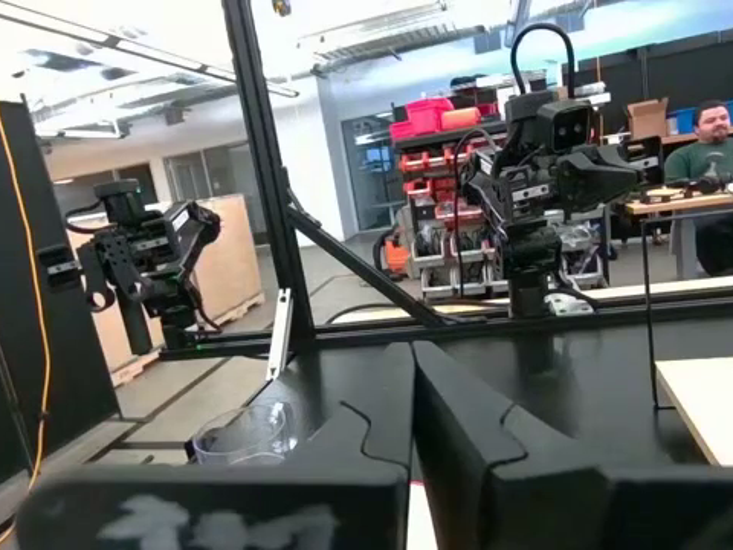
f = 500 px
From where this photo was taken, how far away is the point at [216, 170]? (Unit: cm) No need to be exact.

467

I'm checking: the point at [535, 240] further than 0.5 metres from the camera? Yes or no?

Yes.

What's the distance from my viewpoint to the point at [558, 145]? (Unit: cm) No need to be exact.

54

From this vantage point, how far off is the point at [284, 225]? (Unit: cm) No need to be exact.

74

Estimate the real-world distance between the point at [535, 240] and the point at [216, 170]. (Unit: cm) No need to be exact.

443

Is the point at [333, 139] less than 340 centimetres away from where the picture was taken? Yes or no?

No.

